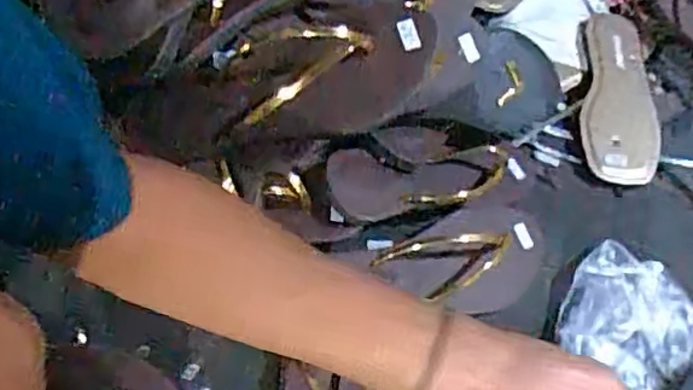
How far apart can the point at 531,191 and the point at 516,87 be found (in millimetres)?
104

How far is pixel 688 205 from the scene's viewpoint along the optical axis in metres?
0.777

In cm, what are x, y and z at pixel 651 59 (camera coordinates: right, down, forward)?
(35.5, -15.5, 86.7)

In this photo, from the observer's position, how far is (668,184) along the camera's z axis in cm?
78.4

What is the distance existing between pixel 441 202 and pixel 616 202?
206mm

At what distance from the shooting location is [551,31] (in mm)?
885

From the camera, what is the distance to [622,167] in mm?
779

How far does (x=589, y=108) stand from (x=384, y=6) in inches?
12.83

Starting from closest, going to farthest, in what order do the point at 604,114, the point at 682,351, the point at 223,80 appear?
the point at 223,80
the point at 682,351
the point at 604,114

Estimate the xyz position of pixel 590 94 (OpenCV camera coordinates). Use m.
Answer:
(0.269, -0.108, 0.813)

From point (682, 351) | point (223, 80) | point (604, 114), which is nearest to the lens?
point (223, 80)

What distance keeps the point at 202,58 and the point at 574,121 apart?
0.447 metres

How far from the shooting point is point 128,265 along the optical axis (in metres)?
0.368

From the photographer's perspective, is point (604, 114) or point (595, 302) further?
point (604, 114)

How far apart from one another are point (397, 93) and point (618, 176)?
0.967ft

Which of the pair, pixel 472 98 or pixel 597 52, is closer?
pixel 472 98

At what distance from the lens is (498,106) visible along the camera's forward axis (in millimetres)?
706

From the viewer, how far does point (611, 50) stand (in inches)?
33.44

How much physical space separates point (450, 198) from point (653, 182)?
255 millimetres

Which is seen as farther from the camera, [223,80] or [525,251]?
[525,251]

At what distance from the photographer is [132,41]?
1.745 ft

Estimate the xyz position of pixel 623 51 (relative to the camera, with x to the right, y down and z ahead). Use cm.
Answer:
(31.9, -16.3, 85.6)

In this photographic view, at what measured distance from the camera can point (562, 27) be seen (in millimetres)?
889
